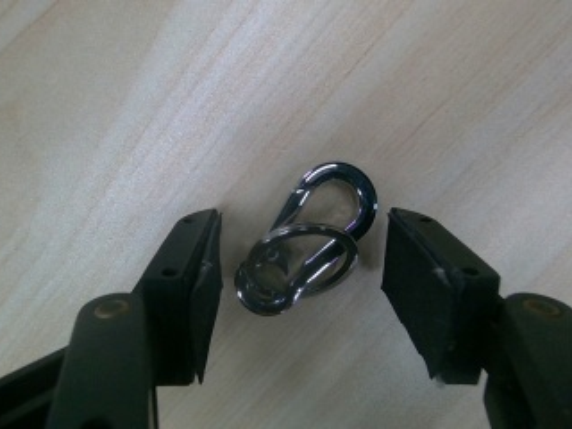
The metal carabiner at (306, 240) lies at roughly 97 millimeters from the camera.
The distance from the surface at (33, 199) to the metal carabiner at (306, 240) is 77 millimeters.
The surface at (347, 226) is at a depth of 97 millimeters.
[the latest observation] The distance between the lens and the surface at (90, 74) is 102 millimeters.
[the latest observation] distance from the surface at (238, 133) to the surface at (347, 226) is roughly 40 millimeters
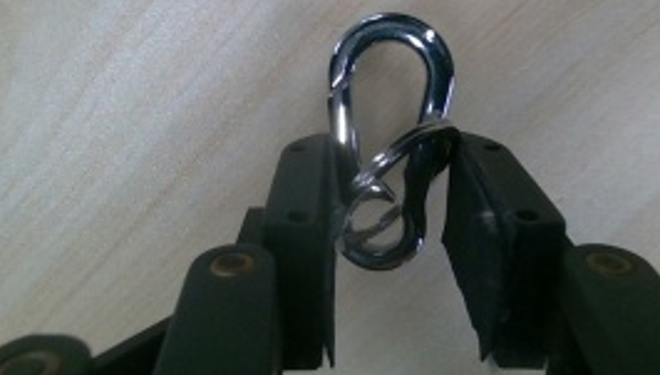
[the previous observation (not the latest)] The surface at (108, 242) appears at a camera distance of 108 millimeters.
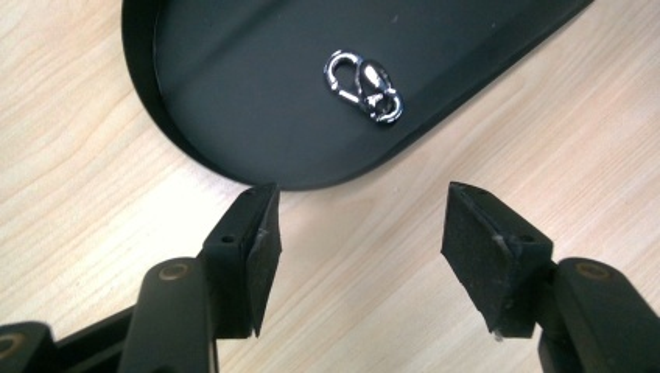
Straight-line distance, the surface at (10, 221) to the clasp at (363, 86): 199 millimeters.
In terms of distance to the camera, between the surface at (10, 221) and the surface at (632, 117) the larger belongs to the surface at (632, 117).
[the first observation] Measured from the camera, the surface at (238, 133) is 108 millimeters away.
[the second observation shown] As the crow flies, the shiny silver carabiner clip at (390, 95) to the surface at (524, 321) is 48 millimeters.
